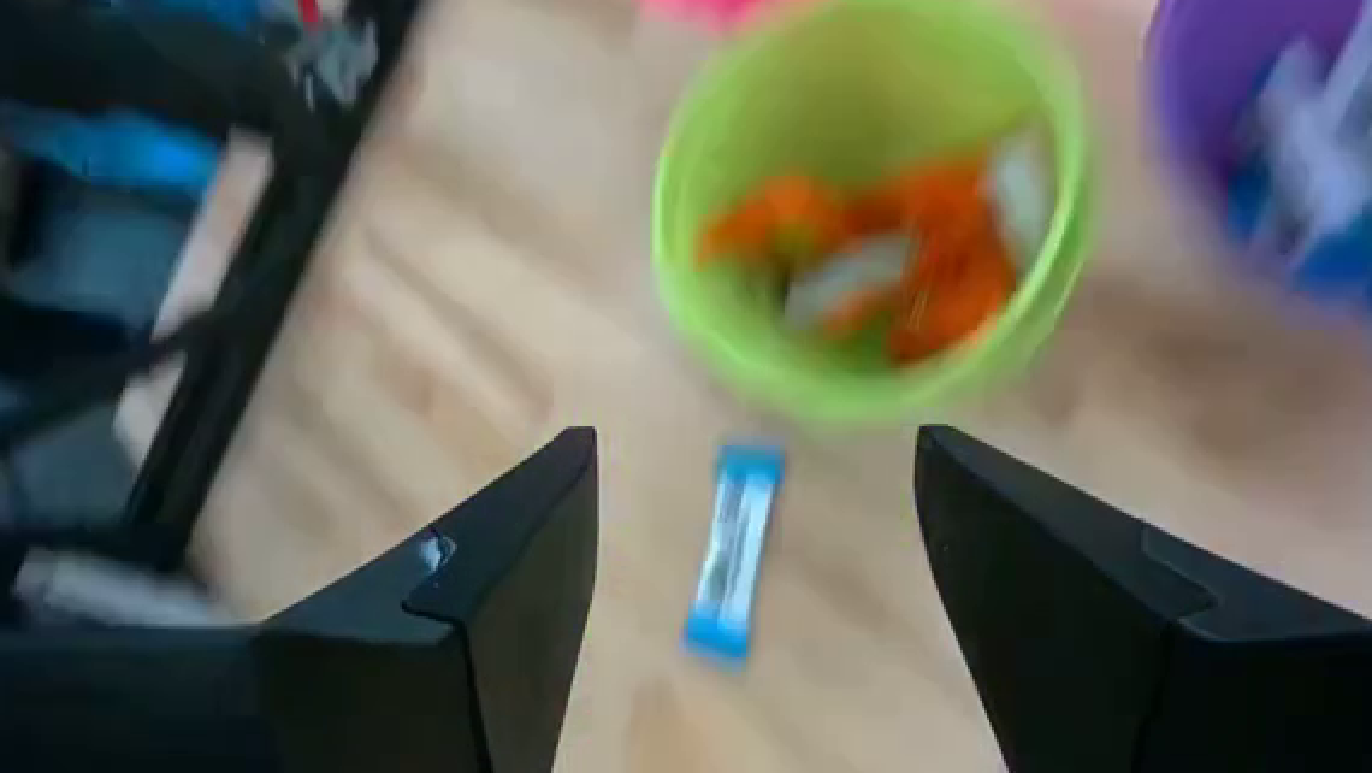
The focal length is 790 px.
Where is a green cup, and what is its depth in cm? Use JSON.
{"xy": [891, 73], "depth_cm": 30.4}
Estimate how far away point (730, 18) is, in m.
0.294
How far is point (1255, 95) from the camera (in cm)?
27.6
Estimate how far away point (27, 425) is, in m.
0.515
